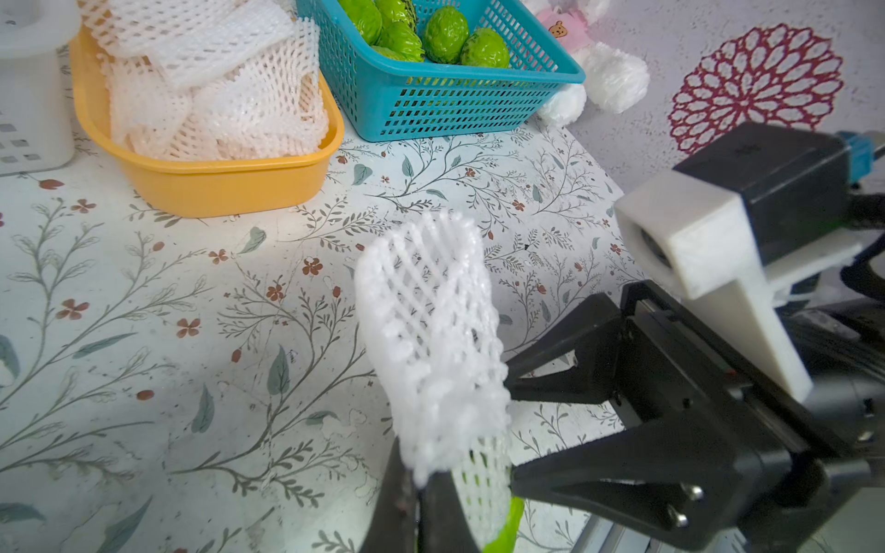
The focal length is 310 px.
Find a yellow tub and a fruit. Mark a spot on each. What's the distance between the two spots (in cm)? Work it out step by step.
Yellow tub: pixel (191, 189), depth ≈ 20.6 cm
Fruit: pixel (447, 31), depth ≈ 45.0 cm
Difference across the image ≈ 33.7 cm
Depth difference = 45.0 - 20.6 = 24.4 cm
Total distance = √(difference across the image² + depth difference²) = √(33.7² + 24.4²) = 41.6 cm
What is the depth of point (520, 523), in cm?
22.3
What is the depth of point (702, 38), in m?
0.44
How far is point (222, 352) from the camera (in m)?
0.20
